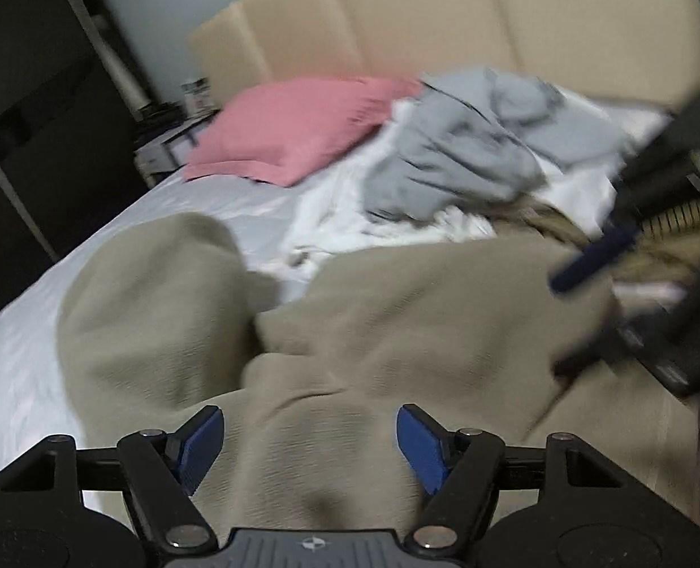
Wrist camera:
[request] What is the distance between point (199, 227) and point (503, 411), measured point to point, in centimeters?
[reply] 38.3 cm
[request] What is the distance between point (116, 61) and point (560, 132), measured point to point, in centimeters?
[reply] 255.6 cm
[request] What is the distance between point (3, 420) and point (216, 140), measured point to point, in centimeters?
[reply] 99.6 cm
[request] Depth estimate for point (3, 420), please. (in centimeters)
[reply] 58.4 cm
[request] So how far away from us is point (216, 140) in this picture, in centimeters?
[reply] 122.7 cm
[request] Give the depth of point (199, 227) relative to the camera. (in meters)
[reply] 0.476 m
